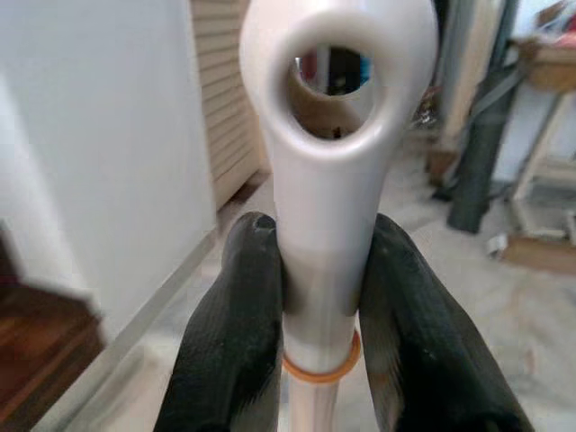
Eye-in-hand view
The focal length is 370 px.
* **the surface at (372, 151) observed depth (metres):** 0.062
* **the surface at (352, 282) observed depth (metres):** 0.081
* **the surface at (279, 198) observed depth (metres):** 0.071
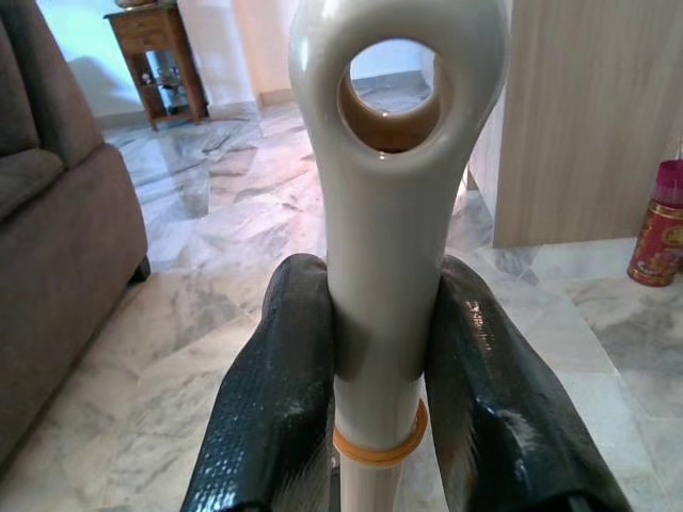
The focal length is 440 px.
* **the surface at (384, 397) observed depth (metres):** 0.092
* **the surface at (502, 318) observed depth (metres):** 0.075
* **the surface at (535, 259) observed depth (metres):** 1.274
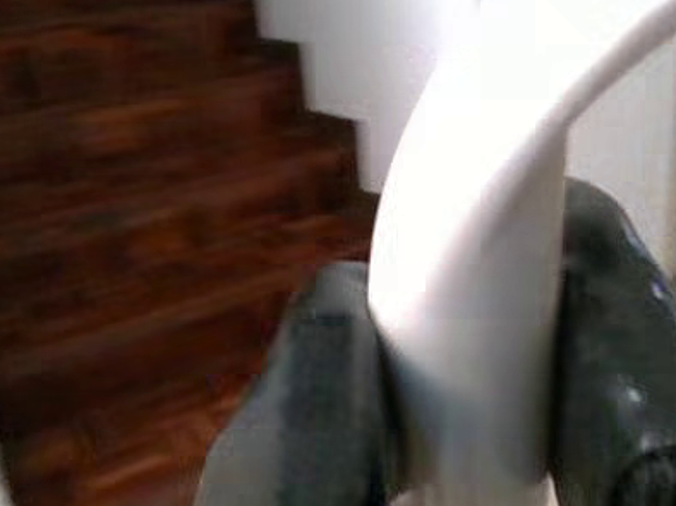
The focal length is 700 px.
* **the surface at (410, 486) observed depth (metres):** 0.081
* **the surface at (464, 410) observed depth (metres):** 0.072
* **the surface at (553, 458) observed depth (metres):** 0.076
